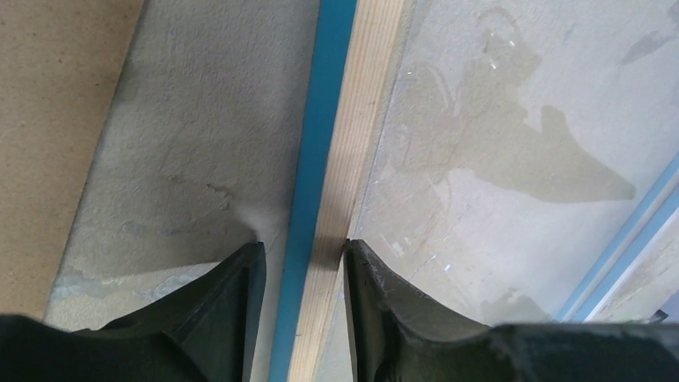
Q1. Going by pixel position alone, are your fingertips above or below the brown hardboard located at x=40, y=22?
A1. below

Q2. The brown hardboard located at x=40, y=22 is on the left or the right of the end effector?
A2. left

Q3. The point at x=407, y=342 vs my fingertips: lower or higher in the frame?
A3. lower

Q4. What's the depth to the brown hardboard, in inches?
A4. 3.2

